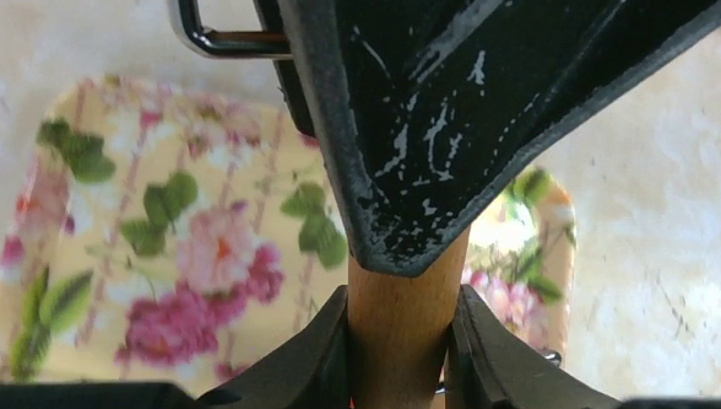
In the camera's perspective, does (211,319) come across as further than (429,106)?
Yes

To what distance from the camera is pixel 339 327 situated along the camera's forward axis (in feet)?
0.359

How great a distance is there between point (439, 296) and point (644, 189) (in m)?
0.187

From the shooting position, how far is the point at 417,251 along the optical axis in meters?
0.082

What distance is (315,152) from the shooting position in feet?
0.745

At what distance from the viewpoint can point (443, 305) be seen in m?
0.109

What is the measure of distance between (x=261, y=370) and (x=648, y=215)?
0.221 metres

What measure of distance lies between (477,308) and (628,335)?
0.151m

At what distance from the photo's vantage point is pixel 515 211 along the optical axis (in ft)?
0.760

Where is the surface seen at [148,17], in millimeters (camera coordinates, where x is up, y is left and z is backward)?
(78, 88, -233)

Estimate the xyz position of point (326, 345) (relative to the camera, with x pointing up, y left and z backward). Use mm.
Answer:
(-26, 6, -97)

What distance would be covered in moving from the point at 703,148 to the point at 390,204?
0.819ft

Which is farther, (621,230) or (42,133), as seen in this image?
(621,230)

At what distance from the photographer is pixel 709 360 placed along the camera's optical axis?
23.4 centimetres

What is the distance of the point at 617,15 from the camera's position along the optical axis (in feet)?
0.196

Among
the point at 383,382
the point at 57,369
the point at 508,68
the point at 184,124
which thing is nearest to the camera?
the point at 508,68

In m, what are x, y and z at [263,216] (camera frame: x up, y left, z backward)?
(-0.005, 0.039, -0.219)

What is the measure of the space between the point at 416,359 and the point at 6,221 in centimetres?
17.8

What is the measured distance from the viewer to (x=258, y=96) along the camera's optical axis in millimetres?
231

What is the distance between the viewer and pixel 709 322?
0.237 m

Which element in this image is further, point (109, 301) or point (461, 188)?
point (109, 301)

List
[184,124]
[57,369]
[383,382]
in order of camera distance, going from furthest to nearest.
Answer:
[184,124] → [57,369] → [383,382]
